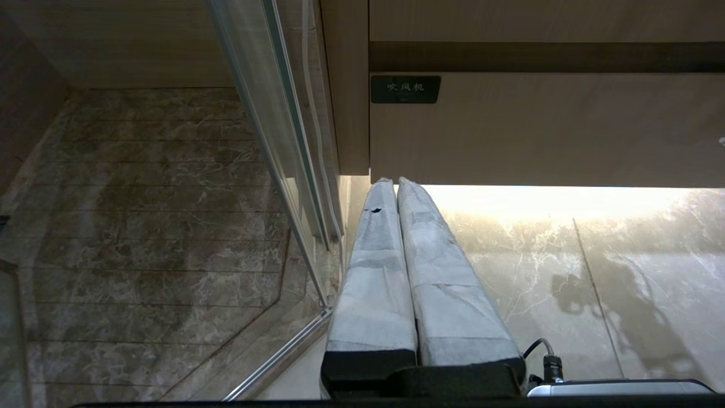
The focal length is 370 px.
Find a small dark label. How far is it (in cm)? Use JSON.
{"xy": [393, 88], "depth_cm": 52.5}
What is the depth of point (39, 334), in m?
0.70
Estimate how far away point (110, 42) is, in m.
0.96
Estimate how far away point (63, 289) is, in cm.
75.1
